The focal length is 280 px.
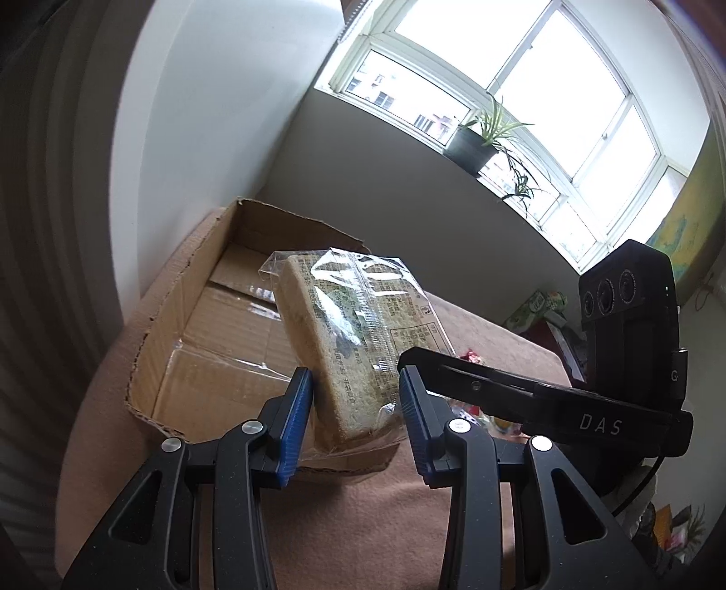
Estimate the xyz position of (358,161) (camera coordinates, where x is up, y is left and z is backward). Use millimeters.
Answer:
(383, -1, -695)

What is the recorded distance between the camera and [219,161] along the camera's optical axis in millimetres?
293

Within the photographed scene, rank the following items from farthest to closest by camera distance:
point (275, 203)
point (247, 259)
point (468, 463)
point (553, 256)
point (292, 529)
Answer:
point (553, 256) → point (275, 203) → point (247, 259) → point (292, 529) → point (468, 463)

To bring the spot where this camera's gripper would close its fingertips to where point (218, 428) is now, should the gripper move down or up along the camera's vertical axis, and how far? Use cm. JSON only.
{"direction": "down", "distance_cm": 5.4}

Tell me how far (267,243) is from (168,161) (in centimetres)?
16.1

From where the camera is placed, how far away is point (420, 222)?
822 mm

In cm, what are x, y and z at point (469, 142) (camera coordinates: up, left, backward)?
(45.7, -32.1, -66.3)

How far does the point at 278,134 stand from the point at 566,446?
70.9 centimetres

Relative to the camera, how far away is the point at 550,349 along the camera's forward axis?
34.65 inches

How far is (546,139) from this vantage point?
1.207 meters

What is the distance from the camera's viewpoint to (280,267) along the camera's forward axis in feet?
0.506

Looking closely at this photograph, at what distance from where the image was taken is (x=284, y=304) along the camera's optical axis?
145 mm

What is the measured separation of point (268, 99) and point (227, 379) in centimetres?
40.7

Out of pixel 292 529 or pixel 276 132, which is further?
pixel 276 132

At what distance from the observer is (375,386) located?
0.124 meters

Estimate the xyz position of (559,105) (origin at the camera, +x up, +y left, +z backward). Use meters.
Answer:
(1.180, -1.208, -1.025)

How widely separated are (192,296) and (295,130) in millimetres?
616

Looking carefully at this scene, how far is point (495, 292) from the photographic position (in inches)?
39.83

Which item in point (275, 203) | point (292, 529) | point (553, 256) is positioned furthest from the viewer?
point (553, 256)

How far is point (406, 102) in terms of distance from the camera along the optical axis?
45.75 inches

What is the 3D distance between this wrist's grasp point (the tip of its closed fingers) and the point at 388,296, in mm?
55

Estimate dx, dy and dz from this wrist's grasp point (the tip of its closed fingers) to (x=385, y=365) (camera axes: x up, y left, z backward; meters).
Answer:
(0.004, -0.014, -0.002)

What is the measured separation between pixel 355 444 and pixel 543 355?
2.095 feet

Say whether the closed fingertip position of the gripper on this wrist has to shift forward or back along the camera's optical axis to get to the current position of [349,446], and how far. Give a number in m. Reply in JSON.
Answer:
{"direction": "back", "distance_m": 0.022}

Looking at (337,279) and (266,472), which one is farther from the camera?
(337,279)

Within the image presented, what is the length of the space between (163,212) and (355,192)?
2.046 feet

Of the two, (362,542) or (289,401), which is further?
(362,542)
